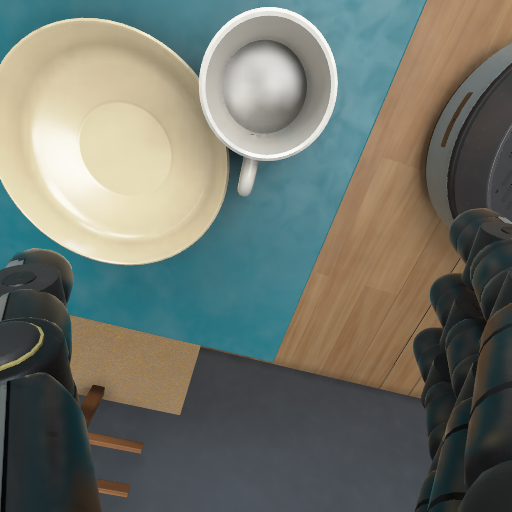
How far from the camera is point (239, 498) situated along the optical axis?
951mm

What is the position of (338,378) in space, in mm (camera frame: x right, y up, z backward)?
(352, -522, -1495)

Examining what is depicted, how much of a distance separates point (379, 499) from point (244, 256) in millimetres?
1082

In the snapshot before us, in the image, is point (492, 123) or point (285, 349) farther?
point (285, 349)

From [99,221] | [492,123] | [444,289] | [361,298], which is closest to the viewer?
[444,289]

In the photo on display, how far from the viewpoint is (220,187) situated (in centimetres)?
31.0

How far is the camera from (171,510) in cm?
87.8

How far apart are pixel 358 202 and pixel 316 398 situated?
0.76m

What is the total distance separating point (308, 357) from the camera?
4.740ft

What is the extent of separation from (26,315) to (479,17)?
1.25m

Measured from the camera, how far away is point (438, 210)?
3.504 feet

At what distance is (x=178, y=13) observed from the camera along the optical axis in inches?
11.34

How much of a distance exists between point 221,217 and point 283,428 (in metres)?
1.05

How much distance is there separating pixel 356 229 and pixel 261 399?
2.285ft

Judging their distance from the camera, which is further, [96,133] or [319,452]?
[319,452]

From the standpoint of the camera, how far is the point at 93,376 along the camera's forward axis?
2.764ft

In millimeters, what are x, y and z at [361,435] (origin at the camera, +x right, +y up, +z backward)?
(381, -648, -1267)

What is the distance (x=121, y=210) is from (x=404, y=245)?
1090 millimetres

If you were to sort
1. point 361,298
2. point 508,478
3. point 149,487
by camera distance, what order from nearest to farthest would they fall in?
point 508,478 < point 149,487 < point 361,298

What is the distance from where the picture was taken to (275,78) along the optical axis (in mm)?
304

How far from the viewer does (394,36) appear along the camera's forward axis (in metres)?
0.29

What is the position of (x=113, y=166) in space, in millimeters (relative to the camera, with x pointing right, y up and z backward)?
(-136, 86, -335)

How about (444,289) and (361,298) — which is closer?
(444,289)
